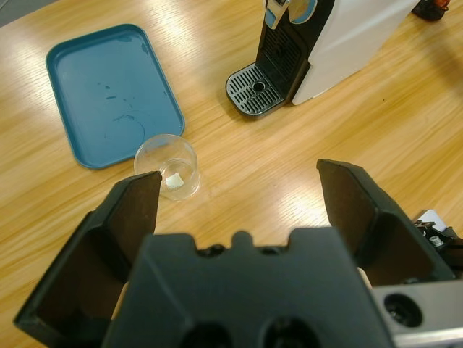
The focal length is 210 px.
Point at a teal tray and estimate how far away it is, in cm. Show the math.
Pixel: (108, 90)
Opposite edges: (60, 113), (165, 76)
Span in pixels = √((165 - 60)² + (113 - 76)²) = 111 px
Physical span ≈ 17.4 cm
Depth = focal length × physical span / span in pixels = 210 × 17.4 / 111 = 32.9 cm
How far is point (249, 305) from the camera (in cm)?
4.3
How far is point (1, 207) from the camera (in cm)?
30.0
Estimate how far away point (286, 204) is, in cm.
34.3
